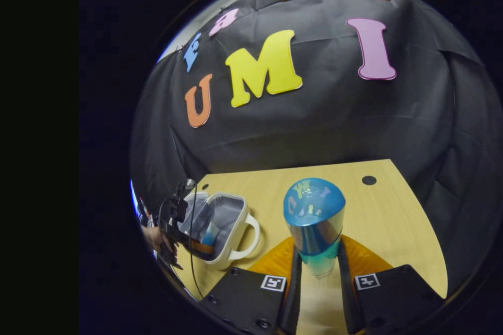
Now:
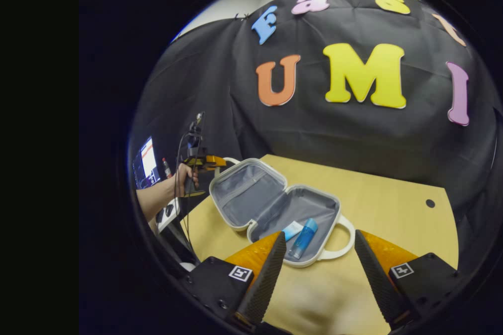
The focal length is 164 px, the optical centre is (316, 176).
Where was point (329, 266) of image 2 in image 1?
hidden
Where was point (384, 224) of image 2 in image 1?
hidden
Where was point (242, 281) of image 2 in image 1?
on the gripper
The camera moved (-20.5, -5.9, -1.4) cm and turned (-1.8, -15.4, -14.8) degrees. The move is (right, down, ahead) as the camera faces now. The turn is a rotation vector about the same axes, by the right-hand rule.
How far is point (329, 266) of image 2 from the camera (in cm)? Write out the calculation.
Match in image 1: hidden, so can't triangulate
Depth by eye: about 39.2 cm
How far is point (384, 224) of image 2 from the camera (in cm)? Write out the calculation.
Match in image 1: hidden, so can't triangulate
Depth by eye: about 51.9 cm
